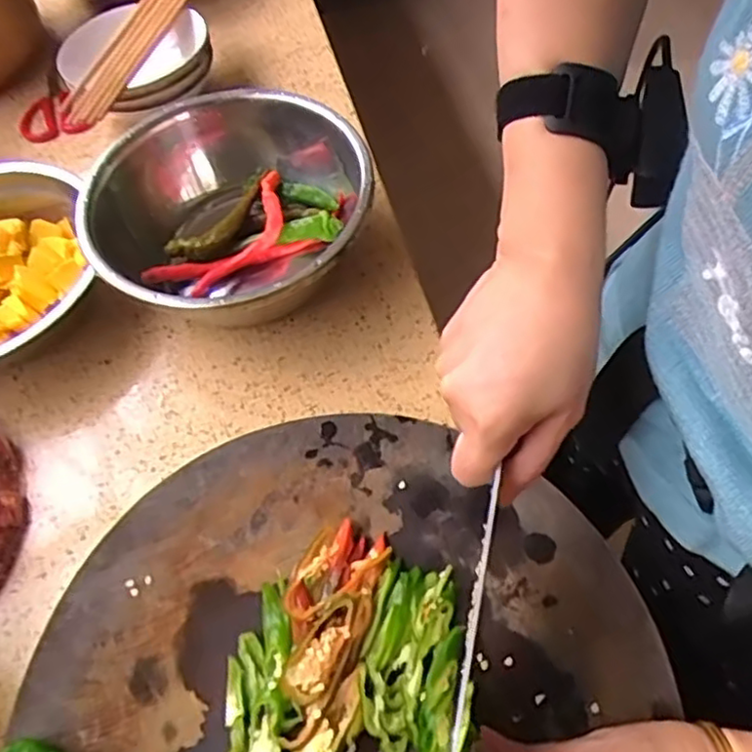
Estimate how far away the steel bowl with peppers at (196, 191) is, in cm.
58.4
